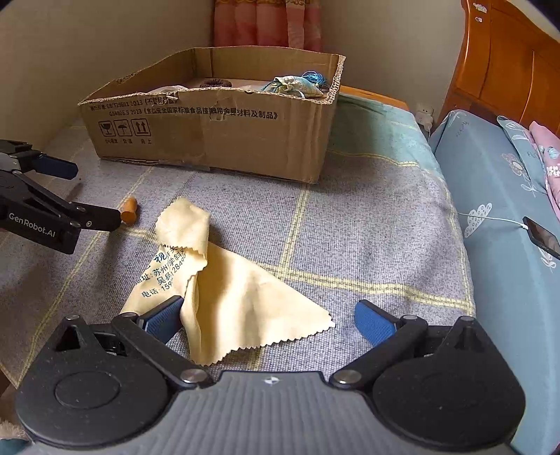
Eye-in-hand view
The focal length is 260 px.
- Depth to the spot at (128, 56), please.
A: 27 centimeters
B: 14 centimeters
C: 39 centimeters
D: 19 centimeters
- C
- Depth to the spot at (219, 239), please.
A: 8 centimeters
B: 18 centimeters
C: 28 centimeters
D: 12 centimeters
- B
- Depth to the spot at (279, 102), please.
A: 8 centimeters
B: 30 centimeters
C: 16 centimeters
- C
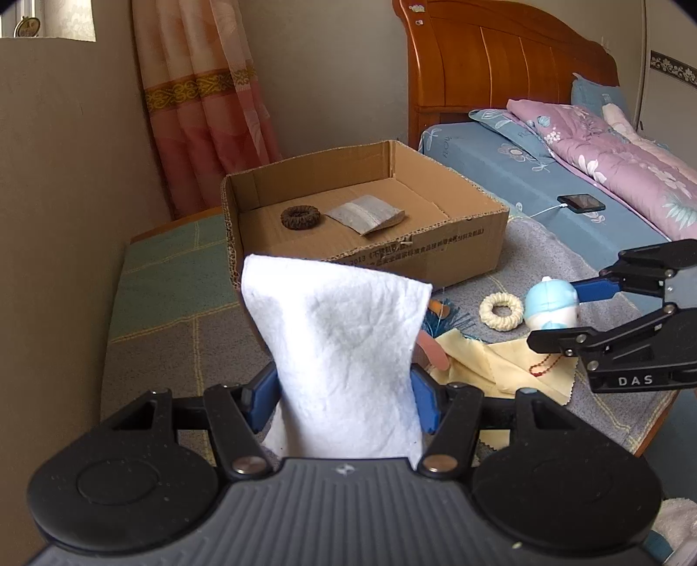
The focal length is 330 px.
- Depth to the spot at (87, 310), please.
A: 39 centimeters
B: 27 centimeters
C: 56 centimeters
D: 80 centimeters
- B
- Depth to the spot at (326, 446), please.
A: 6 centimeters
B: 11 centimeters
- B
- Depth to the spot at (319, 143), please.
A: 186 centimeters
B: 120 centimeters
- B
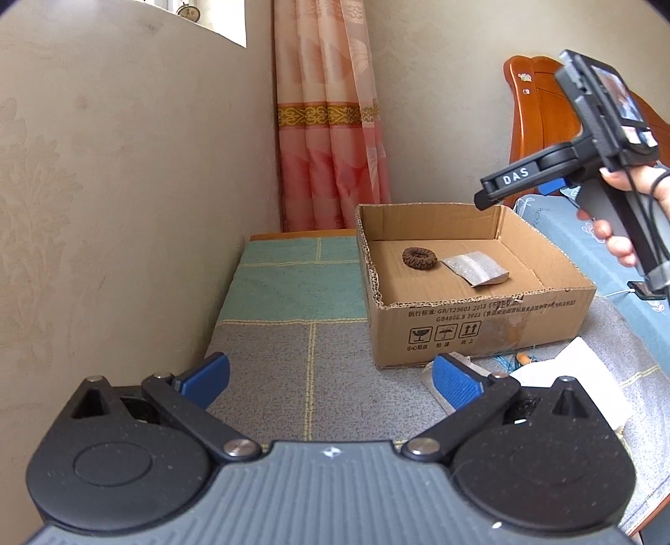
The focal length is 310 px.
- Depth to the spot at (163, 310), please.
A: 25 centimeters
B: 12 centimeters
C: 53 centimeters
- A
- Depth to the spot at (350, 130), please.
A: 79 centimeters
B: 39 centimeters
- A
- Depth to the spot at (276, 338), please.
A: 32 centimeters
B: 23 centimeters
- A
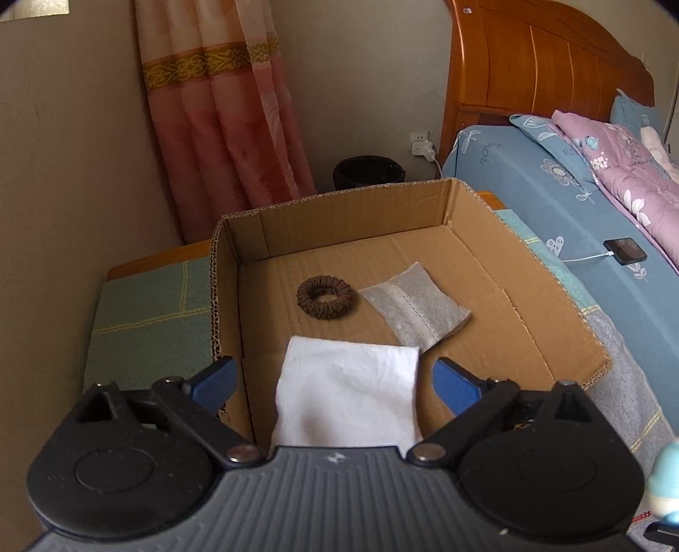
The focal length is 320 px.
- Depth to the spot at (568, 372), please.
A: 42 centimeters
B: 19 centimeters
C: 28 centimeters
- B
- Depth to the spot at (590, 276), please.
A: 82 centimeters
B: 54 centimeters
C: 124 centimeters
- B
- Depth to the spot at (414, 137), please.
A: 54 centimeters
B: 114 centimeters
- B
